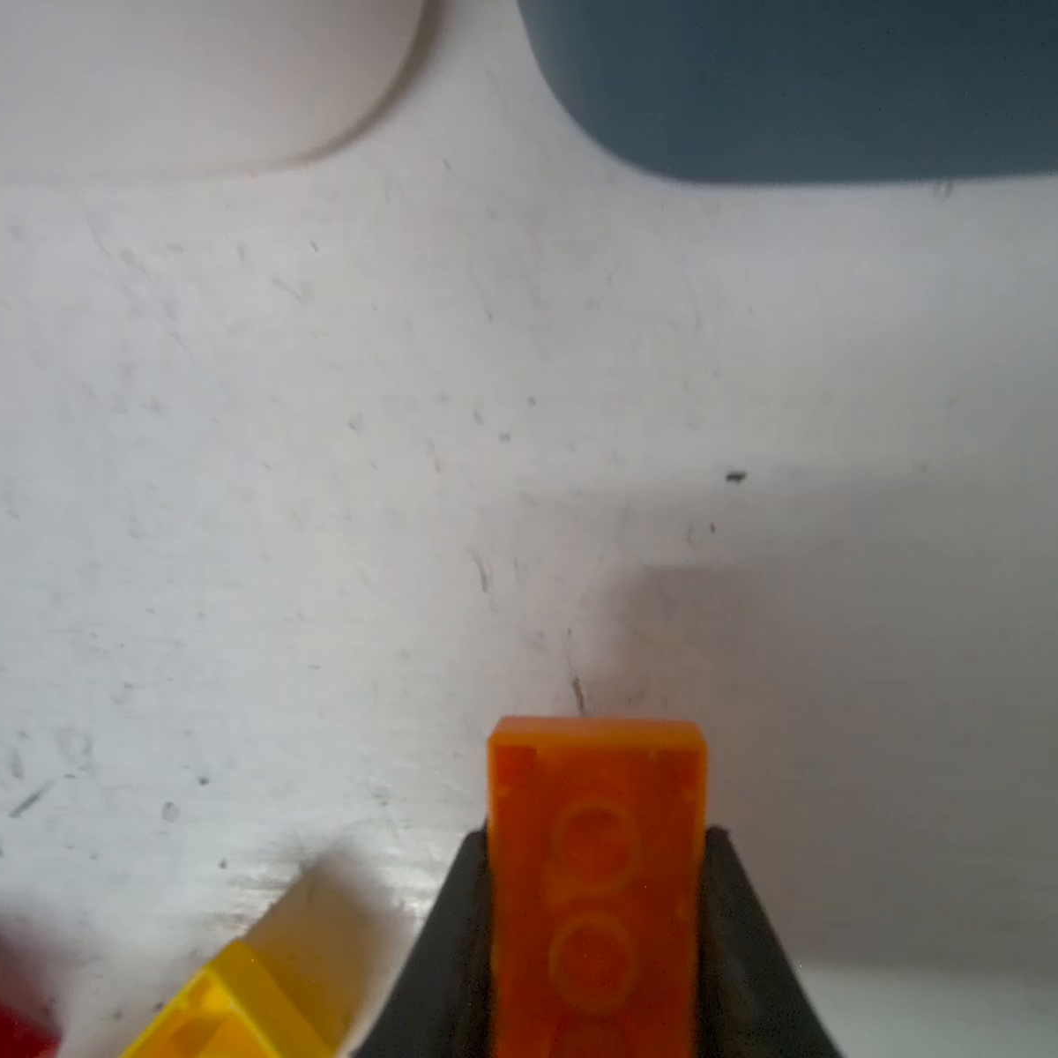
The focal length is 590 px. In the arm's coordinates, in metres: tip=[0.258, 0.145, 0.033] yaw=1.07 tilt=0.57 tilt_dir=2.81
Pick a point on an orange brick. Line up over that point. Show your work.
Orange brick: pixel (570, 868)
Where the gripper would land: (595, 861)
Offset right in the image ≈ -0.001 m
Offset up in the image ≈ 0.008 m
Image right, in the arm's axes = (cos(yaw), sin(yaw)) = (cos(1.07), sin(1.07)) = (0.480, 0.877)
Image up, in the arm's axes = (-sin(yaw), cos(yaw)) = (-0.877, 0.480)
Move = offset right * image right + offset up * image up = -0.001 * (0.480, 0.877) + 0.008 * (-0.877, 0.480) = (-0.007, 0.003) m
Goal = tip + move = (0.258, 0.145) + (-0.007, 0.003) = (0.251, 0.148) m
Length of the move = sqrt((-0.007)^2 + 0.003^2) = 0.008 m
Lined up before moving (within 0.02 m)? 0.008 < 0.02, so yes
